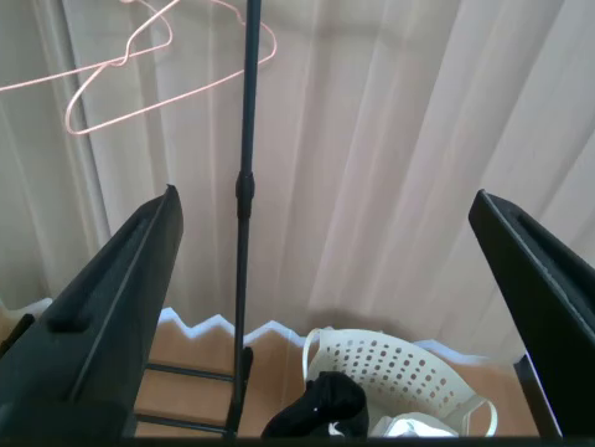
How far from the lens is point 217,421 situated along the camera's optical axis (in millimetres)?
1222

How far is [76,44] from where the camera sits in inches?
33.19

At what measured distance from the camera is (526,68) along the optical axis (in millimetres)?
837

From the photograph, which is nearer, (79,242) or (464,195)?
(464,195)

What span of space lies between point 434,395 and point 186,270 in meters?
0.82

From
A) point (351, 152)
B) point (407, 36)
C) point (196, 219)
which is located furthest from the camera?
point (196, 219)

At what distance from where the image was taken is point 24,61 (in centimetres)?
91.1

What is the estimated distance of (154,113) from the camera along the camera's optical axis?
95.9cm

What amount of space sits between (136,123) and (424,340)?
122.0 cm

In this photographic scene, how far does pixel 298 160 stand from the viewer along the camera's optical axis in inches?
42.12

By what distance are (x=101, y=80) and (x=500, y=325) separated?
142.0cm

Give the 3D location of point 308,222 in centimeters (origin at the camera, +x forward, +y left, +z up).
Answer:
(117.9, -3.2, 0.2)

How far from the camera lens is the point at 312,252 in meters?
1.23

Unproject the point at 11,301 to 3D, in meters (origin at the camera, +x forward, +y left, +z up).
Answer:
(1.444, 1.031, -0.280)

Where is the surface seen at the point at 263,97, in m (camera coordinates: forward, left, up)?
(0.910, 0.076, 0.284)

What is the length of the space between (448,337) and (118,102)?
1.31m

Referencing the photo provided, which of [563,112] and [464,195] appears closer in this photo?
[563,112]

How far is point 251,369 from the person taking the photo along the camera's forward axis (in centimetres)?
136.8

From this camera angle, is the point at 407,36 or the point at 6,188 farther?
the point at 6,188

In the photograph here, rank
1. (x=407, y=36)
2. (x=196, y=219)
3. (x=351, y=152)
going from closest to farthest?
(x=407, y=36) → (x=351, y=152) → (x=196, y=219)

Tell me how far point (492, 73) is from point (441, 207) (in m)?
0.37

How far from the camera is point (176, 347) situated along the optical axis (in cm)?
140.4

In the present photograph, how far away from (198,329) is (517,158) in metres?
1.16
